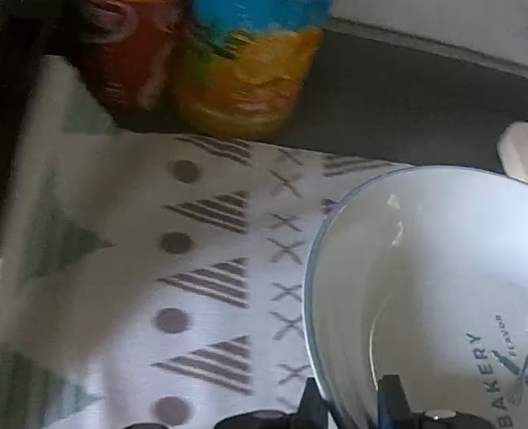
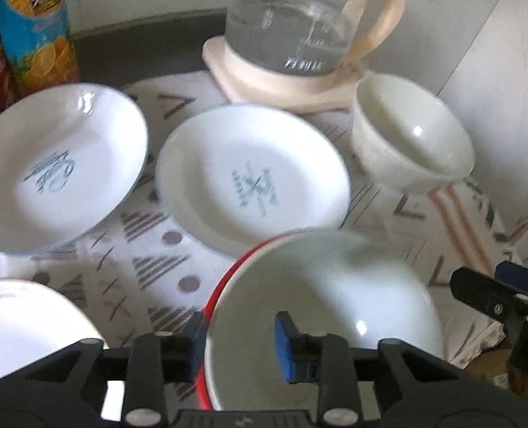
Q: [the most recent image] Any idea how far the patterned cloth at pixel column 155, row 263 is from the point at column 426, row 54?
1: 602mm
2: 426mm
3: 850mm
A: 3: 850mm
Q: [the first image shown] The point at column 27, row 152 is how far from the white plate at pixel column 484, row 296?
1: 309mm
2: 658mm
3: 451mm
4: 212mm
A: 4: 212mm
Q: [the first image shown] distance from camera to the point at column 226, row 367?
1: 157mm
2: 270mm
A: 2: 270mm
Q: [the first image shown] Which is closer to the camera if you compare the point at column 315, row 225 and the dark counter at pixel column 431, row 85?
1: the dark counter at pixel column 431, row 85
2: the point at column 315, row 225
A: 2: the point at column 315, row 225
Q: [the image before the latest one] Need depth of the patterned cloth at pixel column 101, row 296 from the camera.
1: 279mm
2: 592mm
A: 1: 279mm
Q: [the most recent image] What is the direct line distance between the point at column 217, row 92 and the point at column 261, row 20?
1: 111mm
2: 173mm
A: 1: 111mm
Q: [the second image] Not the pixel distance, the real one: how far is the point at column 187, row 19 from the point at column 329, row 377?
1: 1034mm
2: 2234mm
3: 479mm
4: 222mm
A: 3: 479mm
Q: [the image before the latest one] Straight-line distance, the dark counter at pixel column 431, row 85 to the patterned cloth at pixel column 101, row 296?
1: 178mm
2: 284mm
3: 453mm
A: 2: 284mm
